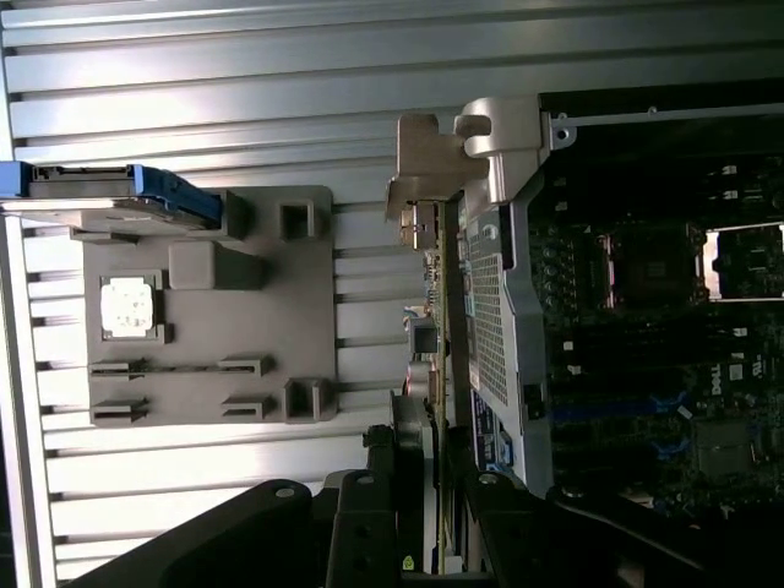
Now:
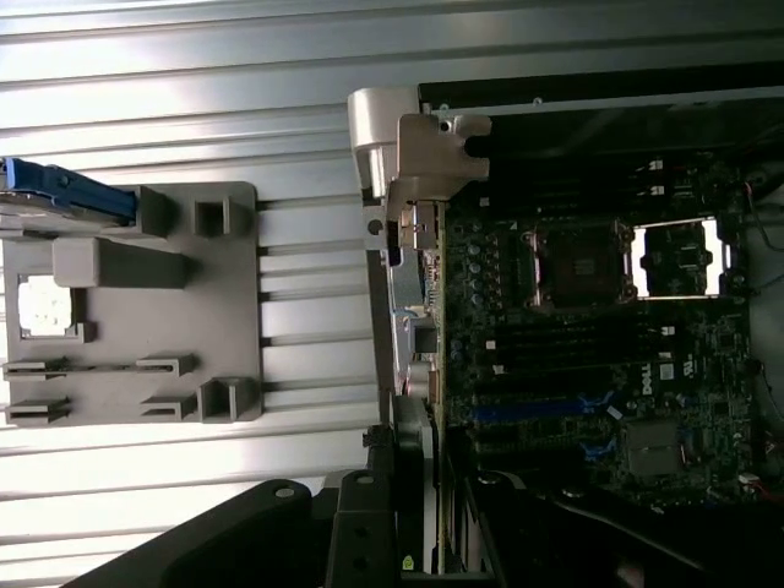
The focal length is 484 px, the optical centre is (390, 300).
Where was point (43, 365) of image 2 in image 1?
[127, 366]
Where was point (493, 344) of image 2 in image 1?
[570, 345]
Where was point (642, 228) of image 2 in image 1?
[715, 232]
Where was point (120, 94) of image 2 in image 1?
[198, 99]
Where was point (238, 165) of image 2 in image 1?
[315, 169]
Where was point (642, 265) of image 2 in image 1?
[714, 267]
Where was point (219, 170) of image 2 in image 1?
[297, 174]
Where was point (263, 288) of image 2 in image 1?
[338, 290]
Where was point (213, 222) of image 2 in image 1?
[291, 225]
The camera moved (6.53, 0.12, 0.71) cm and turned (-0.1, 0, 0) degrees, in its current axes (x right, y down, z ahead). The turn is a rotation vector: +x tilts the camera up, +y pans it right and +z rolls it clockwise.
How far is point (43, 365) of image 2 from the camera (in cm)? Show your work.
In image 1: (127, 366)
Lens distortion: small
With the camera's turn undone = (127, 366) rotated by (0.1, 0, 0) degrees = (127, 365)
Disparity in x = 127 - 43 = 84 px
Pixels from centre = 127 - 390 = -263 px
Depth = (focal length * move right - pixels from centre * move ahead) / disparity = (484 * 6.53 - (-263) * 0.71) / 84 = (3160.52 - (-186.73)) / 84 = 3347.25 / 84 = 39.8 cm
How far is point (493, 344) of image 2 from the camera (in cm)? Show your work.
In image 1: (570, 345)
Lens distortion: small
With the camera's turn undone = (570, 345) rotated by (0.1, 0, 0) degrees = (570, 344)
Disparity in x = 570 - 493 = 77 px
Pixels from centre = 570 - 390 = 180 px
Depth = (focal length * move right - pixels from centre * move ahead) / disparity = (484 * 6.53 - 180 * 0.71) / 77 = (3160.52 - 127.8) / 77 = 3032.72 / 77 = 39.4 cm
